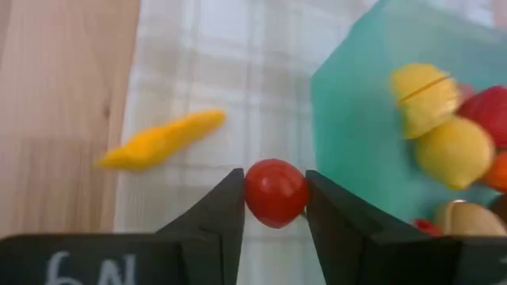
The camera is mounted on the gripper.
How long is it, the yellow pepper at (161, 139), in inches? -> 2.4 in
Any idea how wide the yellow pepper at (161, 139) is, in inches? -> 0.6 in
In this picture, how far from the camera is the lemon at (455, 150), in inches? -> 6.7 in
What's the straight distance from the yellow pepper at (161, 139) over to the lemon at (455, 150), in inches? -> 7.4 in
